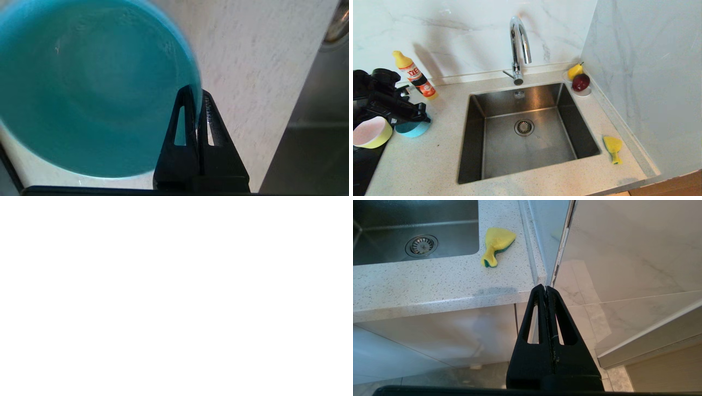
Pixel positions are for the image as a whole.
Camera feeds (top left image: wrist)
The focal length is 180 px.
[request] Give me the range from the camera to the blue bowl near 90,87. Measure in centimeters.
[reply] 15.1
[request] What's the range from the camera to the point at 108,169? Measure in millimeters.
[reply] 156
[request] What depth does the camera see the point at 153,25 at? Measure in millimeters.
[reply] 129
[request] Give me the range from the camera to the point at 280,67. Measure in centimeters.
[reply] 16.2
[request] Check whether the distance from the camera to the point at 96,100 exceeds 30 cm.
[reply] no
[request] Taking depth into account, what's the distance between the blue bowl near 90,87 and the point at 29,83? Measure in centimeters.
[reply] 4.1
